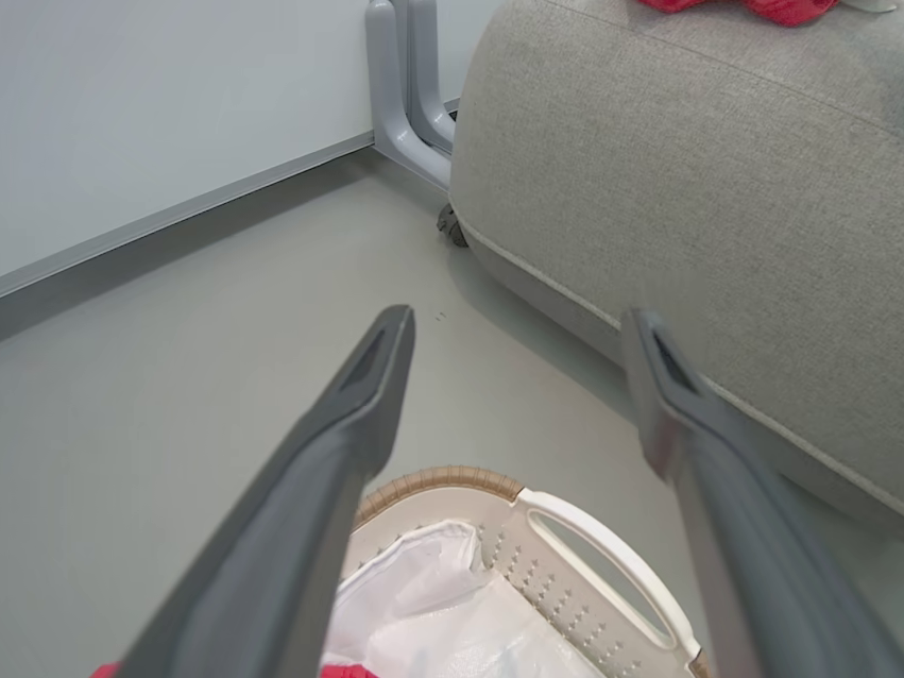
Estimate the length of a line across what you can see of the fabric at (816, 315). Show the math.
Physical size ≈ 35.1 cm
Edge pixels: (811, 491), (826, 18)
Size in pixels = √((826 - 811)² + (491 - 18)²) = 473 px
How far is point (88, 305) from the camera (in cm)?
51.8
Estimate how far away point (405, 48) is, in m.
0.651
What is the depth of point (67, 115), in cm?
41.3
